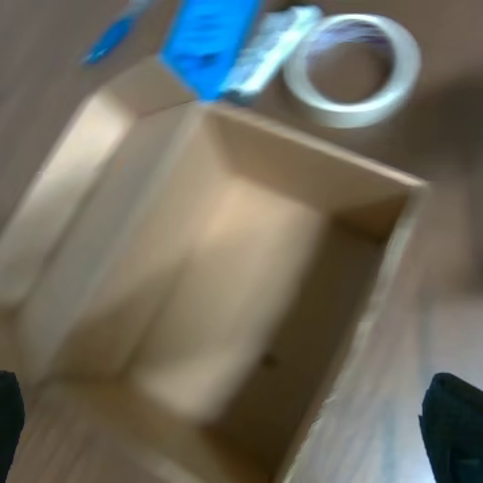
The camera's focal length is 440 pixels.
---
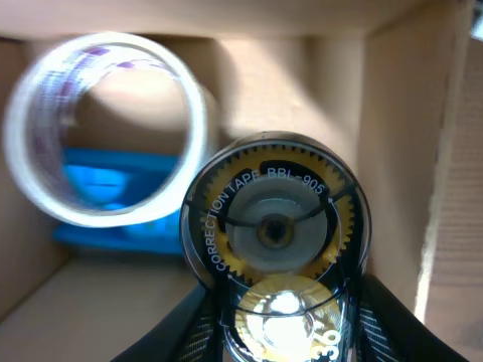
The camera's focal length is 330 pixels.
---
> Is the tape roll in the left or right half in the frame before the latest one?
right
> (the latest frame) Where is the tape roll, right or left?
left
